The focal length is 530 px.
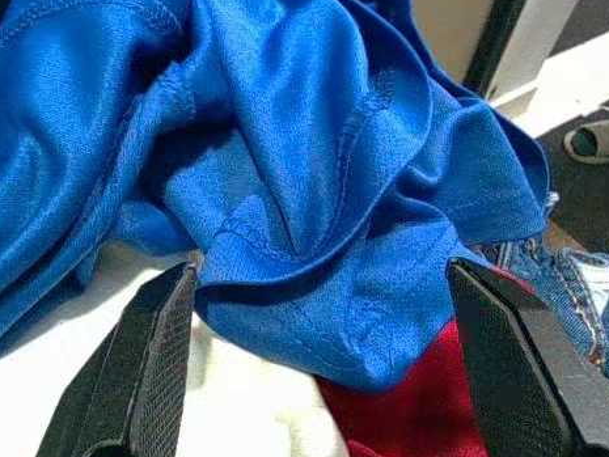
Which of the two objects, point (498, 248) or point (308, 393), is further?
point (498, 248)

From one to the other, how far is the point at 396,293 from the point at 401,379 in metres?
0.023

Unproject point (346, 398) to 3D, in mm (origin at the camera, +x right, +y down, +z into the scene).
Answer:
(11, 45, 140)

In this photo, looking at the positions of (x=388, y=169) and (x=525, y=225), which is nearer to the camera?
(x=388, y=169)

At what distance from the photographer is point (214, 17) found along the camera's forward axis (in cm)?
13.7

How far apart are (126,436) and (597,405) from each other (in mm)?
62

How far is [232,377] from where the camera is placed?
127mm

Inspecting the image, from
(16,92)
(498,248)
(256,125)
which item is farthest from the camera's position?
(498,248)

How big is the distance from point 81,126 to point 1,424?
0.238ft

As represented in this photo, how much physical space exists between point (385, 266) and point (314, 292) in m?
0.028

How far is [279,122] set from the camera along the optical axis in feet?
0.448

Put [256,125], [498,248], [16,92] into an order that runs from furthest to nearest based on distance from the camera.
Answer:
[498,248] > [256,125] > [16,92]

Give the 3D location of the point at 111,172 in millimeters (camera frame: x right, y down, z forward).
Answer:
(-45, -13, 118)

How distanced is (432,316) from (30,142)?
0.363ft

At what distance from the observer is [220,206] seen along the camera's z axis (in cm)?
13.2

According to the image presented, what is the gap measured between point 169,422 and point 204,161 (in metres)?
0.070

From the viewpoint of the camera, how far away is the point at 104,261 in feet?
0.441

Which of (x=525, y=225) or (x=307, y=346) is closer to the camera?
(x=307, y=346)

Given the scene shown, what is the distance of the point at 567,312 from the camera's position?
0.693 feet

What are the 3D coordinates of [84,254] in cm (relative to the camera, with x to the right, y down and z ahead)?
(-5.2, 0.6, 12.0)

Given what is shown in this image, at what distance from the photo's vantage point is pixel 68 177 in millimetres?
110

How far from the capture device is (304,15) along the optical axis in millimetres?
155

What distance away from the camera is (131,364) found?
0.247 feet
